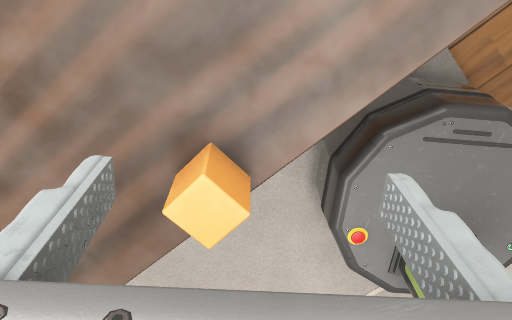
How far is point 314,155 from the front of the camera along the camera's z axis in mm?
1103

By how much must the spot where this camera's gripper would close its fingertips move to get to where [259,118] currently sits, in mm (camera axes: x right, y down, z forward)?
(5, -39, 101)

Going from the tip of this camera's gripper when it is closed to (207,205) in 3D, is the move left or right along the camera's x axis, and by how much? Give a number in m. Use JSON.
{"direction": "left", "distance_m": 0.027}

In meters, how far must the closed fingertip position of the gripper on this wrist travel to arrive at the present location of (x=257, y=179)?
0.120

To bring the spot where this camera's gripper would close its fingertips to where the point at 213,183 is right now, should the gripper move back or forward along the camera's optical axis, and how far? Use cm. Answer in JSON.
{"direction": "forward", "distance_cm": 6.5}

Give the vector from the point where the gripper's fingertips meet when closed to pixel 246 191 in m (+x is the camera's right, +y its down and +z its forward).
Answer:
(-0.004, 0.010, 0.094)

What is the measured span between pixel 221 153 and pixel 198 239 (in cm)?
6.1

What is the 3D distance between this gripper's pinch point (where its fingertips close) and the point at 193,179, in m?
0.077

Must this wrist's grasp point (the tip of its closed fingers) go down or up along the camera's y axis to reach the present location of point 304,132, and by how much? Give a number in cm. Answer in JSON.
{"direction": "up", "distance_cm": 3.0}

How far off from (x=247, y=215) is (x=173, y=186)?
5.7cm

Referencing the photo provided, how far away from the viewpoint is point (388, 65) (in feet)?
0.819

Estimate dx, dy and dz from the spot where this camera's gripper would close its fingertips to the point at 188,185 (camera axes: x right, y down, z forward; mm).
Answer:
(-38, 4, 68)

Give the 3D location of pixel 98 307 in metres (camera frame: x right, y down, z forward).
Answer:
(-0.028, 0.026, 0.069)

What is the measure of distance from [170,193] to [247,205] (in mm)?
51

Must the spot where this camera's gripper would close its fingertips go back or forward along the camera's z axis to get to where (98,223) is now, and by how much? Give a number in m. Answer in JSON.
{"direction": "back", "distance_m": 0.019}

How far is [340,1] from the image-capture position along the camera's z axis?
0.765 feet

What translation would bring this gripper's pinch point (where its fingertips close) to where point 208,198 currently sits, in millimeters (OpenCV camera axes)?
(-26, 12, 69)

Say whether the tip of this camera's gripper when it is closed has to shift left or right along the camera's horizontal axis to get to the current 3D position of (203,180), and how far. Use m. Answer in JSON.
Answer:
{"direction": "left", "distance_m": 0.028}

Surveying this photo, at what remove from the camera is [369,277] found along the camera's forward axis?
97.8cm

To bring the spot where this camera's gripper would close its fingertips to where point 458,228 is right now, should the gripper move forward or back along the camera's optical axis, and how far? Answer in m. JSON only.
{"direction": "back", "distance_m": 0.038}
